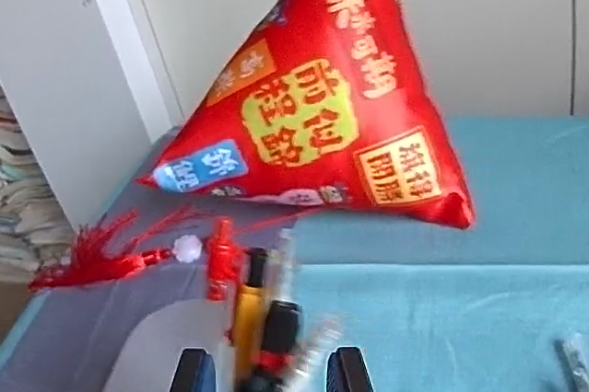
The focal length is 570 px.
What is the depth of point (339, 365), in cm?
11.0
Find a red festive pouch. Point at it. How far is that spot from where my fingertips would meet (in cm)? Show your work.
Where the fingertips would meet: at (277, 374), depth: about 12.9 cm
Red festive pouch: at (316, 114), depth: about 32.2 cm
Forward = object depth - fingertip depth = 32.2 - 12.9 = 19.3 cm
Right of the fingertips: about 2.4 cm
Down from the fingertips: about -9.6 cm
Total distance = sqrt(forward^2 + right^2 + down^2) = sqrt(19.3^2 + 2.4^2 + (-9.6)^2) = 21.7 cm
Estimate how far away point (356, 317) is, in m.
0.316
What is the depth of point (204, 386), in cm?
10.6
